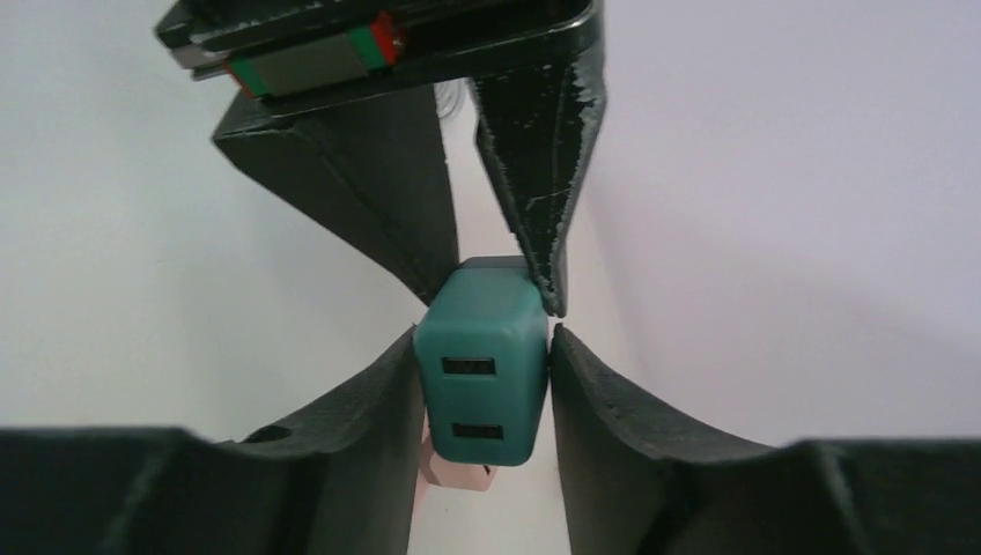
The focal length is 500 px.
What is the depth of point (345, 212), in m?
0.11
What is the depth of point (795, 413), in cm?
61.0
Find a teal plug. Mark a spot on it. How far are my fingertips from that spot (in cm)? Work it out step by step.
Where the fingertips would meet: pixel (489, 334), depth ≈ 14.9 cm
Teal plug: pixel (481, 332), depth ≈ 11.2 cm
Forward = object depth − fingertip depth = 11.2 − 14.9 = -3.7 cm
Right of the fingertips ≈ -0.1 cm
Down from the fingertips ≈ -0.5 cm
Total distance = √(forward² + right² + down²) = √((-3.7)² + (-0.1)² + (-0.5)²) = 3.7 cm
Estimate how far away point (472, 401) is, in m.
0.12
